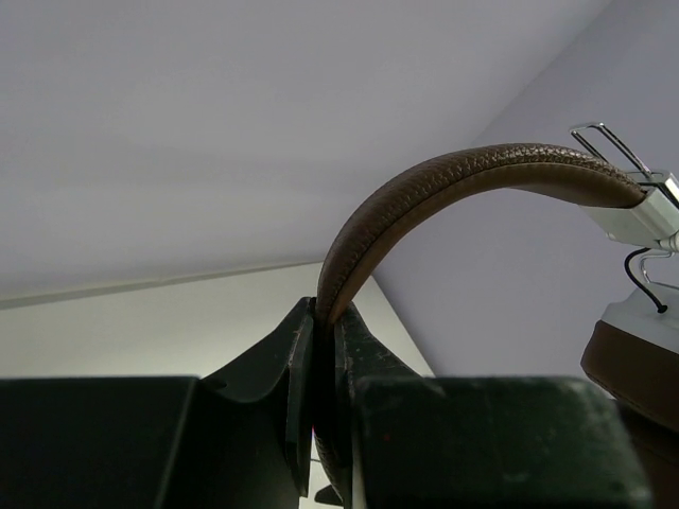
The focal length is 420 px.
<question>Estimate depth: the brown headband seen at (456, 175). Use cm. Format: JSON</question>
<answer>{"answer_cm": 11.3}</answer>
<question>Depth to the surface at (417, 59), please. Use cm. Format: JSON</question>
<answer>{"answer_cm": 60.1}</answer>
<question>The surface at (321, 211) is how far from the brown headband seen at (456, 175)? Use cm. Format: JSON</question>
<answer>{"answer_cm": 72.9}</answer>
<question>What's the z-distance of the surface at (321, 211) from the camera? Use cm. Format: JSON</question>
<answer>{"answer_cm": 83.4}</answer>
<question>Distance of the surface at (657, 426) relative to the surface at (641, 332)? Use cm. Format: JSON</question>
<answer>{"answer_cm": 3.4}</answer>
